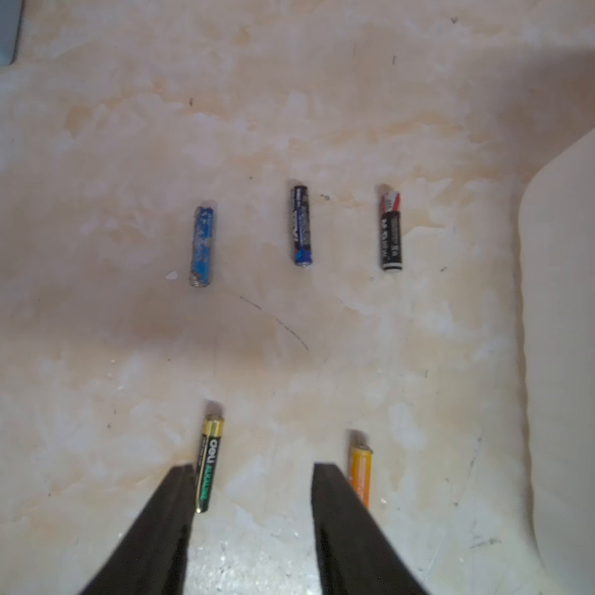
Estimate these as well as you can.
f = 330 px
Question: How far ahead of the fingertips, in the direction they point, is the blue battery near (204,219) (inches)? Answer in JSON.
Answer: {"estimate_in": 4.9}

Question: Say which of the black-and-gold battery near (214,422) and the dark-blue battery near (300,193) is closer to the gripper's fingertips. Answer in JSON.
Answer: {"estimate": "black-and-gold battery"}

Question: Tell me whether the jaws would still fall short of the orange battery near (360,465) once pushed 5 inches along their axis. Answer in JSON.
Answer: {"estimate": false}

